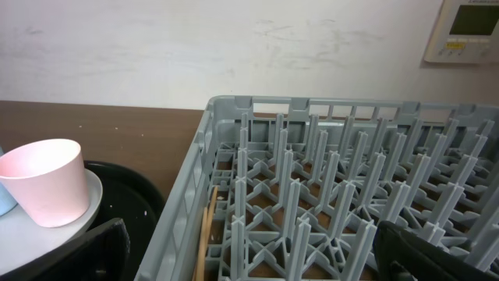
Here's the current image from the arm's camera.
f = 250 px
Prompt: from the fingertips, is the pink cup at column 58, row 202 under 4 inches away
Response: no

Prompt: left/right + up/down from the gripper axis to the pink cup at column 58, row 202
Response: left 8.2 inches, then down 4.2 inches

